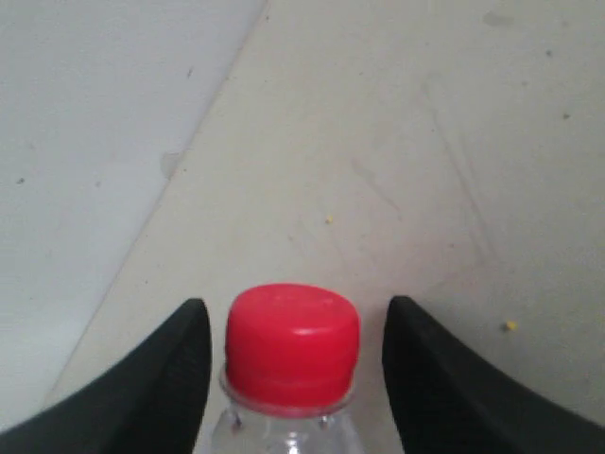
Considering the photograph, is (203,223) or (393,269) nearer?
(393,269)

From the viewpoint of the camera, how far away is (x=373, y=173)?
11.8cm

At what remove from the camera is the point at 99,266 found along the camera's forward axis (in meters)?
0.267

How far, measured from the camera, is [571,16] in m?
0.083

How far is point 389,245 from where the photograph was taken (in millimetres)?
116

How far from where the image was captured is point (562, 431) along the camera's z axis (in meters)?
0.064

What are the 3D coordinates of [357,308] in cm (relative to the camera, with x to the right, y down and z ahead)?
(1.5, 2.7, 12.5)

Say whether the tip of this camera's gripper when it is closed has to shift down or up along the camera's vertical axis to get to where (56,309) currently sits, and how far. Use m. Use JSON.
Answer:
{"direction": "down", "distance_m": 0.031}

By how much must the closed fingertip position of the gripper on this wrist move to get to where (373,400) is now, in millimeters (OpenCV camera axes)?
(19, 18, 2)

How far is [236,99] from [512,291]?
111 mm

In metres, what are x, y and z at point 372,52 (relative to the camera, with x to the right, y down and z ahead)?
(0.018, -0.039, 0.117)

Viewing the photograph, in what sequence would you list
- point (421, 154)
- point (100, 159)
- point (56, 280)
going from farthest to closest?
point (56, 280), point (100, 159), point (421, 154)

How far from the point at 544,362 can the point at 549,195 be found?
0.104ft

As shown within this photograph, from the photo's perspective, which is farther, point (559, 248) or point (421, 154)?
point (421, 154)

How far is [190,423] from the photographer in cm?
9.8

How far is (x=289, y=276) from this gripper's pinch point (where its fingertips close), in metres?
0.029

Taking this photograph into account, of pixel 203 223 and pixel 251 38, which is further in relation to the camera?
pixel 203 223

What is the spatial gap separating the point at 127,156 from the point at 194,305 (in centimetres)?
11.4

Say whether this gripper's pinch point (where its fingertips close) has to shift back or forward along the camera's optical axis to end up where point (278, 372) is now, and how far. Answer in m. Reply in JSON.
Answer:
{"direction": "back", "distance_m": 0.024}

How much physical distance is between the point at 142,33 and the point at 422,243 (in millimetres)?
113

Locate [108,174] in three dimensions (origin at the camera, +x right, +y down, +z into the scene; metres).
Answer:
(-0.085, -0.015, 0.207)

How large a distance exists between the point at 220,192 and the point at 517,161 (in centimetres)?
11.2

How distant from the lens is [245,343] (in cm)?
9.9

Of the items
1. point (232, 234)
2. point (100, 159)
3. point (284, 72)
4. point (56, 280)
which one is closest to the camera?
point (284, 72)

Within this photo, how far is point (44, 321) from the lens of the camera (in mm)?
296

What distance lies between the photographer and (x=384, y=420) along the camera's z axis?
0.119 metres

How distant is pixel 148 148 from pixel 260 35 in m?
0.079
